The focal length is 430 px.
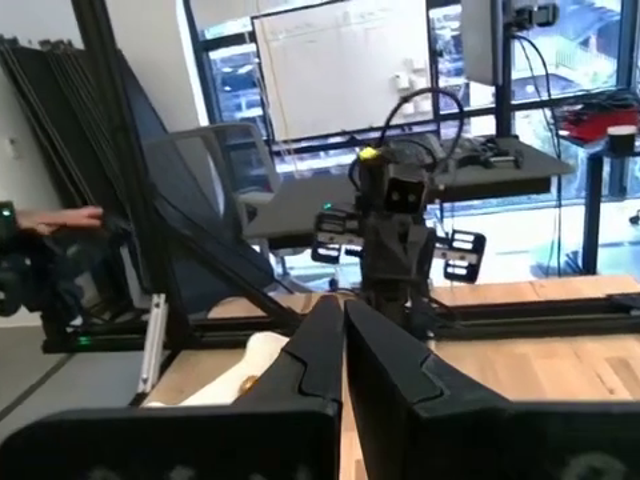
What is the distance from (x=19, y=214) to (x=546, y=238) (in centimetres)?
303.0

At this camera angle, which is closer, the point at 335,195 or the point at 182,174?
the point at 335,195

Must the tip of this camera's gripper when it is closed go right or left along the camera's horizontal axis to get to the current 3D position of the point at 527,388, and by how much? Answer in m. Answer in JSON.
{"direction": "right", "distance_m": 0.248}

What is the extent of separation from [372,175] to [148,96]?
10.529ft

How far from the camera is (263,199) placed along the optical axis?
2035 millimetres

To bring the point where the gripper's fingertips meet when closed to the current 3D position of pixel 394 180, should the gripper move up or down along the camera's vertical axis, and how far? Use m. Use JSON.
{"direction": "up", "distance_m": 0.083}

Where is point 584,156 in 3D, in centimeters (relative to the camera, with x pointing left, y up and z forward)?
(-140.6, 44.3, 231.7)

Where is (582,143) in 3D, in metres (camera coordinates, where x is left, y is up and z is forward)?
(-1.349, 0.499, 2.245)

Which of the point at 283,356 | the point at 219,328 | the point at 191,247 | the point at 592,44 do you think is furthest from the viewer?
the point at 592,44

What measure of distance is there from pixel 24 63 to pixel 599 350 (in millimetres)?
3066

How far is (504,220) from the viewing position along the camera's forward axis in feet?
11.07

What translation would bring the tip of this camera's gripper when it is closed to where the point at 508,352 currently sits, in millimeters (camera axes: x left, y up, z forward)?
(-256, -139, 500)

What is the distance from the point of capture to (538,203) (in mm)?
3383

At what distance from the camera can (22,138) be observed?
260.9 cm

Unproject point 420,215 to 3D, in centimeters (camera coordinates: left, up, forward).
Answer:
(-11.1, 2.7, 48.1)

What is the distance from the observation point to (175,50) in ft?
10.33

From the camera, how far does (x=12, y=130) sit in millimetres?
2548

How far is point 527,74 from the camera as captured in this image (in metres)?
3.13

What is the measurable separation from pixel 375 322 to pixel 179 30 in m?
3.54

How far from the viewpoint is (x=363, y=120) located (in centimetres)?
313.2

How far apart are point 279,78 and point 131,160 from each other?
2661mm

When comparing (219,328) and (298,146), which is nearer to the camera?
(219,328)

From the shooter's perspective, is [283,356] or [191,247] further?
[191,247]

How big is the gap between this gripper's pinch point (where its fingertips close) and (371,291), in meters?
0.56

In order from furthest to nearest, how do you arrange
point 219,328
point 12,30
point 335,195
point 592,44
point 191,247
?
point 592,44 > point 12,30 > point 335,195 > point 219,328 > point 191,247

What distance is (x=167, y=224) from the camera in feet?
2.16

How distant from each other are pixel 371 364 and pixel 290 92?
3.22 m
